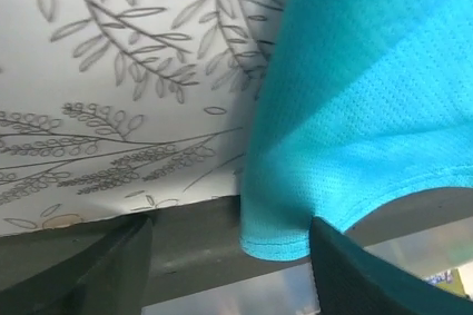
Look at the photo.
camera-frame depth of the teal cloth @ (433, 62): 93 mm.
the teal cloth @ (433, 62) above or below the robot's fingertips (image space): Above.
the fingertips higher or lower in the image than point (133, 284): Higher.
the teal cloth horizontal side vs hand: Right.
